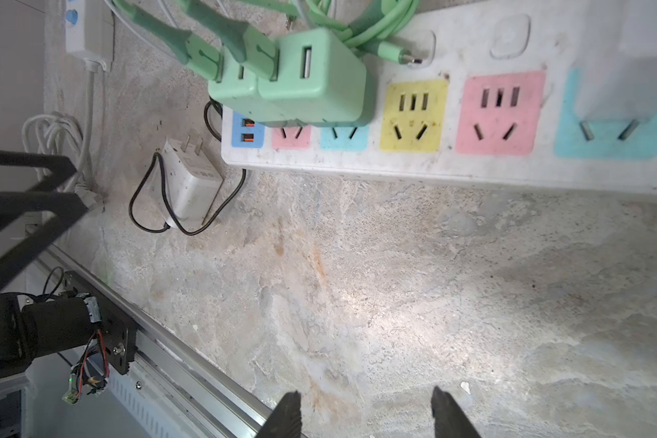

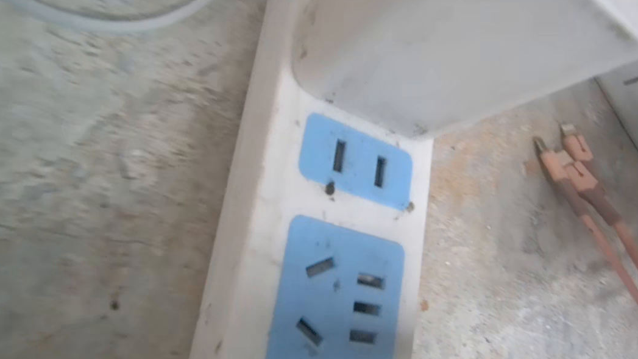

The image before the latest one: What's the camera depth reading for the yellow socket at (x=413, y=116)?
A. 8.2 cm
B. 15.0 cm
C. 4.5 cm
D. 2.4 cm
B.
